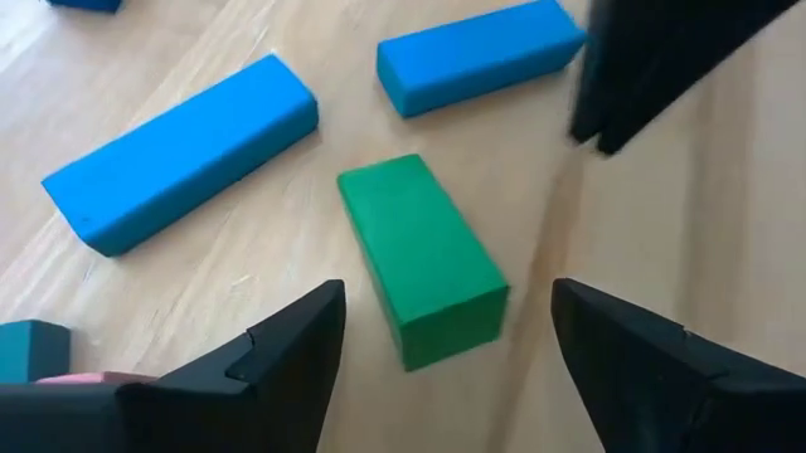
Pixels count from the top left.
If the aim is to nudge the teal block located at column 34, row 340 so it ends up further from the shorter blue block located at column 457, row 61, should the gripper contact the teal block located at column 34, row 340 on its right or left side from the camera's perspective?
Answer: Right
Someone told to hand over the right one of the teal block located at column 34, row 340 and the shorter blue block located at column 457, row 61, as seen in this photo, gives the teal block located at column 34, row 340. Was that wrong?
Answer: Yes
With view-space z negative in front of the camera, would the shorter blue block located at column 457, row 61 or the teal block located at column 34, row 340 have a z of greater magnitude? Answer the shorter blue block located at column 457, row 61 or the teal block located at column 34, row 340.
Answer: The shorter blue block
